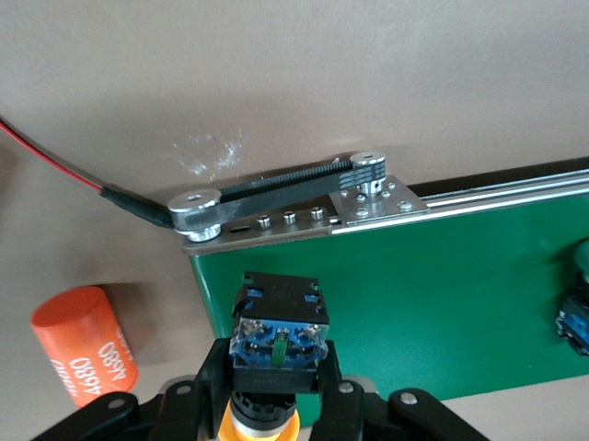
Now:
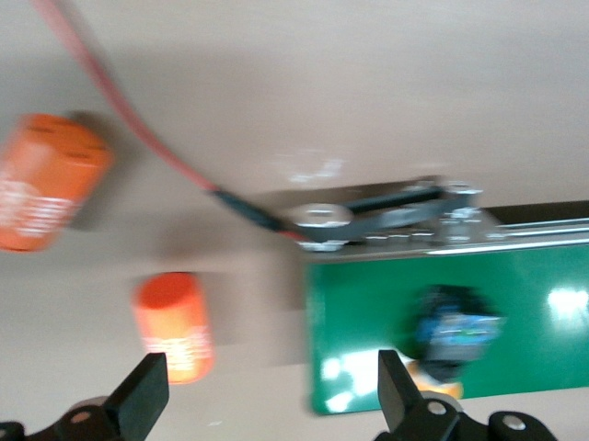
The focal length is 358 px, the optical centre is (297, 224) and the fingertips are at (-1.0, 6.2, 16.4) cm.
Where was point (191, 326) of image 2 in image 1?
[94, 343]
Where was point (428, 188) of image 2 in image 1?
[334, 163]
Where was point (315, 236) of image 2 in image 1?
[180, 222]
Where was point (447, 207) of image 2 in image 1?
[349, 180]
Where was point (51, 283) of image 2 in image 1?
out of view
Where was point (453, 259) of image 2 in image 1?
[348, 237]
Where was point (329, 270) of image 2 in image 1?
[211, 260]
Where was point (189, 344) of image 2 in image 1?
[94, 365]
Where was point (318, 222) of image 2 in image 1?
[185, 207]
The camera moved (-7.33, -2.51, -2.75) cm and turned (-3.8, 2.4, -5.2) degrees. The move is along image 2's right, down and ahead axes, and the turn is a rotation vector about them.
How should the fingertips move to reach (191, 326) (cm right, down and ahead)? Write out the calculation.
Same point in image 1: (94, 343)
Lens distortion: small
Without the rotation = (94, 343) rotated by (3.8, -2.4, 5.2) degrees = (69, 300)
Disparity in x = 69 - 191 = -122 px
Pixels from centre = 69 - 297 = -228 px
Depth = (focal length · move right - pixels from centre · move ahead) / disparity = (358 · (-7.33) - (-228) · (-2.75)) / (-122) = (-2624.14 - 627) / (-122) = -3251.14 / (-122) = 26.6 cm
Right of the camera = (x - centre x) · depth / focal length = (191 - 297) · 26.6 / 358 = -7.9 cm
Down from the camera = (y - centre y) · depth / focal length = (326 - 224) · 26.6 / 358 = 7.6 cm
Offset = (right, down, depth) - fingertips = (-7.9, 7.6, 26.6) - (-1.0, 6.2, 16.4) = (-6.9, 1.4, 10.2) cm
Between the fingers? no
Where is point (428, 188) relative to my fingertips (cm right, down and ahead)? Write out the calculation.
Same point in image 1: (334, 163)
Lens distortion: small
Without the rotation = (334, 163) rotated by (3.8, -2.4, 5.2) degrees = (326, 142)
Disparity in x = 326 - 428 = -102 px
Pixels from centre = 326 - 297 = 29 px
Depth = (focal length · move right - pixels from centre · move ahead) / disparity = (358 · (-7.33) - 29 · (-2.75)) / (-102) = (-2624.14 - (-79.75)) / (-102) = -2544.39 / (-102) = 24.9 cm
Right of the camera = (x - centre x) · depth / focal length = (428 - 297) · 24.9 / 358 = 9.1 cm
Down from the camera = (y - centre y) · depth / focal length = (188 - 224) · 24.9 / 358 = -2.5 cm
Offset = (right, down, depth) - fingertips = (9.1, -2.5, 24.9) - (-1.0, 6.2, 16.4) = (10.1, -8.7, 8.5) cm
Between the fingers? no
